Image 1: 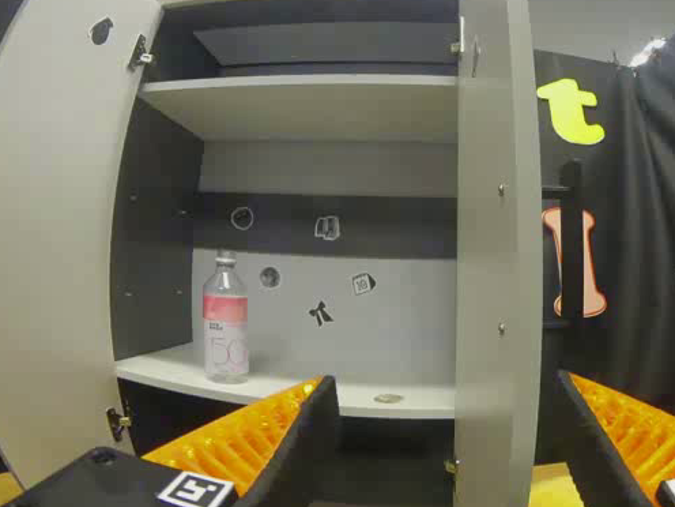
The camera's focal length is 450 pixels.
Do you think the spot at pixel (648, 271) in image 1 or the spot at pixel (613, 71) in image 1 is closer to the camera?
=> The spot at pixel (648, 271) in image 1 is in front.
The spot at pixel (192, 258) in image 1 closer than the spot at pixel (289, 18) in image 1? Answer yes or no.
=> no
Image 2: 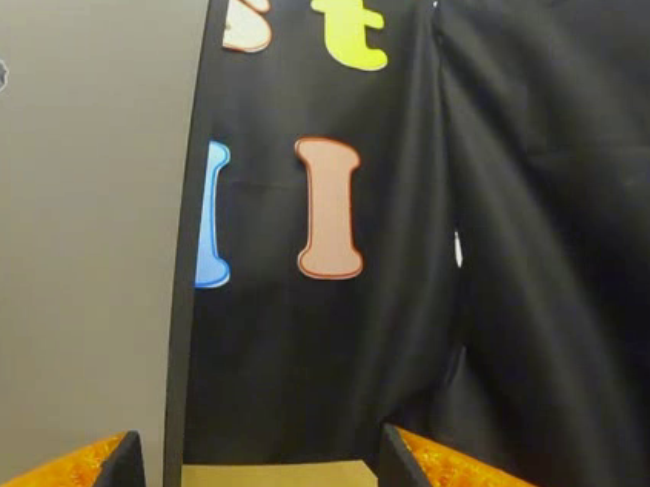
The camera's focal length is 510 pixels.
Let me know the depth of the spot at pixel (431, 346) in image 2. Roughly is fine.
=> Roughly 101 centimetres from the viewpoint.
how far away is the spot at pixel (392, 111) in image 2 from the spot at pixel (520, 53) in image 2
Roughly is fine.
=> Straight line: 33 centimetres.
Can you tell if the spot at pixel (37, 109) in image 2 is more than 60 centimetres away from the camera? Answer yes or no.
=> no
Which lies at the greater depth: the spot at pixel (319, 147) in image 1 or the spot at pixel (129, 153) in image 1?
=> That would be the spot at pixel (319, 147) in image 1.
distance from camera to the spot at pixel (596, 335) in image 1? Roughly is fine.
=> 88 centimetres, roughly.
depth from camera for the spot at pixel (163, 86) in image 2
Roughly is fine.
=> 33 centimetres from the camera.
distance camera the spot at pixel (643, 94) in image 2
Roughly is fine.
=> Around 70 centimetres.
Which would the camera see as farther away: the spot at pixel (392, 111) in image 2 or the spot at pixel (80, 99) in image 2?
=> Probably the spot at pixel (392, 111) in image 2.
